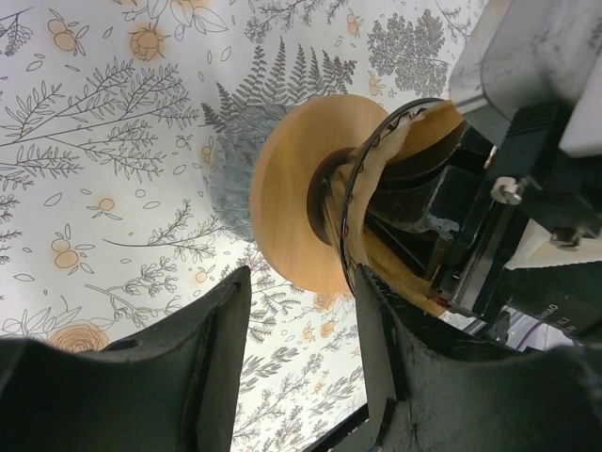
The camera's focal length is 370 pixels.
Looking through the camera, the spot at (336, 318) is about 40.1 centimeters away.
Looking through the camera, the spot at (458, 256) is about 12.5 centimeters away.
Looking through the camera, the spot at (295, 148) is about 19.1 centimeters away.
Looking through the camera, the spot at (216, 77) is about 26.7 centimeters away.
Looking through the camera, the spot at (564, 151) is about 6.1 centimeters away.
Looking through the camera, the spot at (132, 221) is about 25.4 centimeters away.
